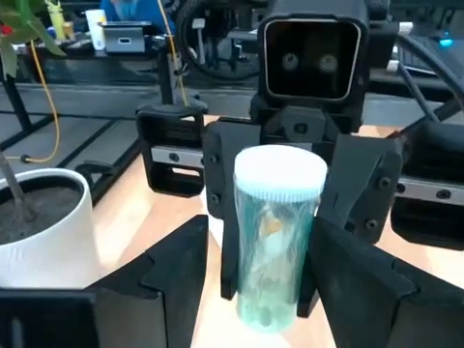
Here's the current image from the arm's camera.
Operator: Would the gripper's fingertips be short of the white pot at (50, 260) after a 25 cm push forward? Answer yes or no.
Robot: no
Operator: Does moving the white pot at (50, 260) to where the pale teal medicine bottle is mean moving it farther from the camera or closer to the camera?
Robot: closer
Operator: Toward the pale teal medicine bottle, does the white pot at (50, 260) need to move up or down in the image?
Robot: up
